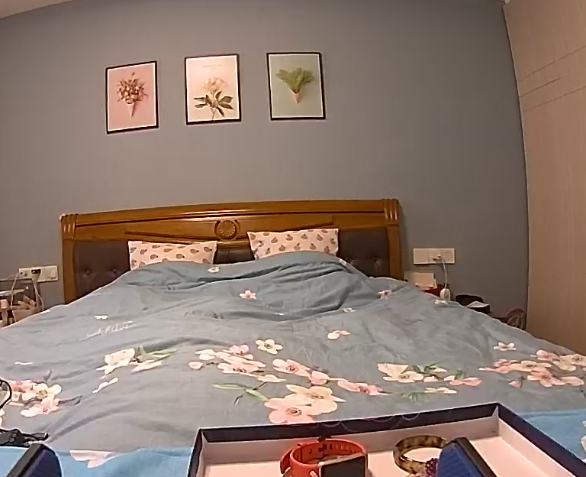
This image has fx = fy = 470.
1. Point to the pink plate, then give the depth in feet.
no pink plate in view
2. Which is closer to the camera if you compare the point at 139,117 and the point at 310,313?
point at 310,313
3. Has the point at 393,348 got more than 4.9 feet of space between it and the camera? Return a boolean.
false
